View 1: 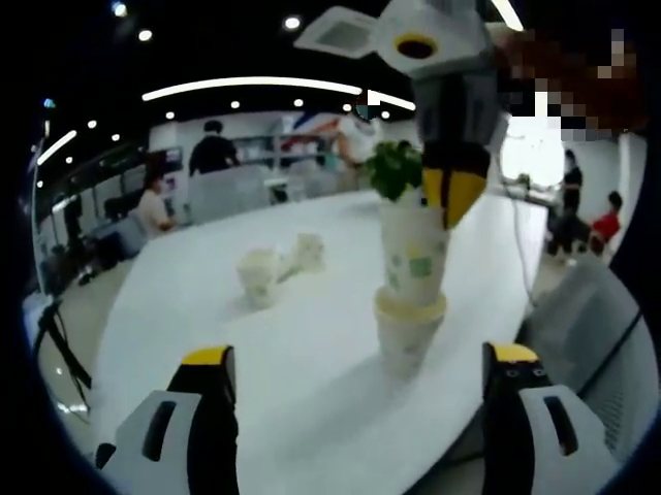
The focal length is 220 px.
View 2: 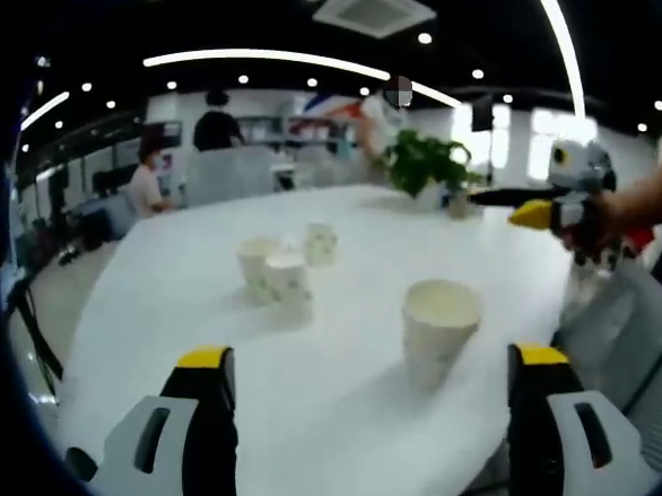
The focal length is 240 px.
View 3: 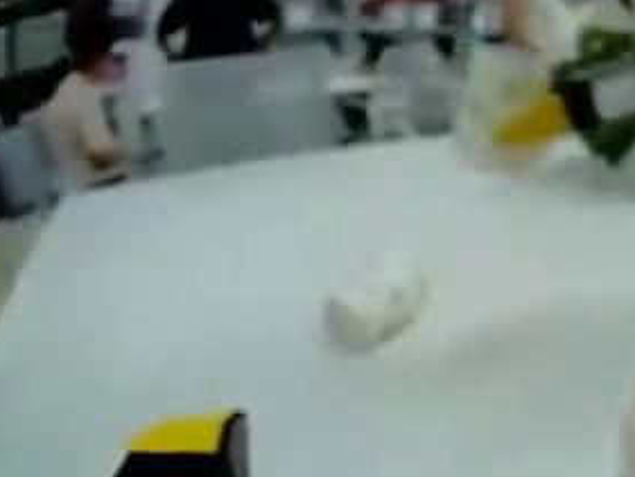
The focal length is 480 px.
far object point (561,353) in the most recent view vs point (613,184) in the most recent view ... point (613,184) in the most recent view
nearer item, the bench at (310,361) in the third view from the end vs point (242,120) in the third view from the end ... bench at (310,361) in the third view from the end
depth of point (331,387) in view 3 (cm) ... 38.5
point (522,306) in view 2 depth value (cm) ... 29.1
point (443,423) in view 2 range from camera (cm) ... 15.6
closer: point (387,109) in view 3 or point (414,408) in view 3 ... point (414,408) in view 3
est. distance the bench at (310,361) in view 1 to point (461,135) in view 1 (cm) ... 27.9
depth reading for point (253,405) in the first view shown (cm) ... 17.9
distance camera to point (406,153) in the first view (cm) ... 78.0
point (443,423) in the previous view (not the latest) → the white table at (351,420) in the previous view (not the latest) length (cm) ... 8.3
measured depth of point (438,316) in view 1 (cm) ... 18.1
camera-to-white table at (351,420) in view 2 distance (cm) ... 17.3
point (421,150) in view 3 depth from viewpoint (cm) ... 114.9
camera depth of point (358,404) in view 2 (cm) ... 18.9
